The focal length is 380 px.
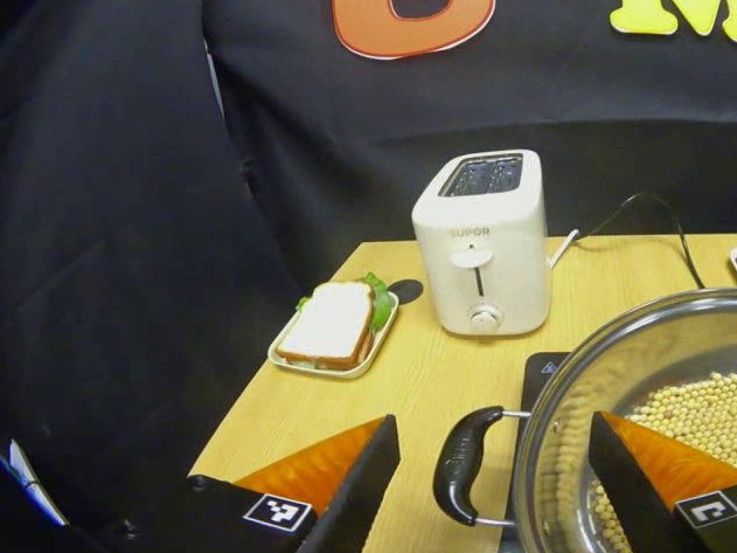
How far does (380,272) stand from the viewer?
0.536m

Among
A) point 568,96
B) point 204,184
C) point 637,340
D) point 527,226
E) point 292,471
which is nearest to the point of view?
point 292,471

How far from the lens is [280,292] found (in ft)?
2.565

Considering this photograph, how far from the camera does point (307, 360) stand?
36.3 centimetres

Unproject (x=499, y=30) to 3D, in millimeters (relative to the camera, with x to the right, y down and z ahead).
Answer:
(151, -406, 411)

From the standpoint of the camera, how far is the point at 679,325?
161mm

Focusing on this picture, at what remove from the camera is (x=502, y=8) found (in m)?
0.390

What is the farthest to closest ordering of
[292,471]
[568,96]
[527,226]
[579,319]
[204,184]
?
[204,184] > [568,96] > [579,319] > [527,226] > [292,471]

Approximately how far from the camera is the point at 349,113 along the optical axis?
56.7 cm

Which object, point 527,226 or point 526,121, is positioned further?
point 526,121

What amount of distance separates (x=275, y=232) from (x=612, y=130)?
0.656 metres

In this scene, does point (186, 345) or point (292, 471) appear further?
point (186, 345)

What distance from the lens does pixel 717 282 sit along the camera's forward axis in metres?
0.295

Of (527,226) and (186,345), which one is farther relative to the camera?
(186,345)

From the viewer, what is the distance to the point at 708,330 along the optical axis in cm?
15.6

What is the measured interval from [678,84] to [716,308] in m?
0.453

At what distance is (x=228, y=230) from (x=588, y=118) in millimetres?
659

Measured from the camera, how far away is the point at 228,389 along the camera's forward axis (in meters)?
0.695

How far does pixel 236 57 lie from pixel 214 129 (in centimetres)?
16.0

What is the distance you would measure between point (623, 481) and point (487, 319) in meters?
0.252

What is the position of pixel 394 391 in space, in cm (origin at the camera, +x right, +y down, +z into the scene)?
(1.8, 12.0, 33.5)

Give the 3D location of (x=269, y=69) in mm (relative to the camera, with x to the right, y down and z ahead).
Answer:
(-218, -406, 573)

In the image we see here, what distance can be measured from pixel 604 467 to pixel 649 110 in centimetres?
54.9
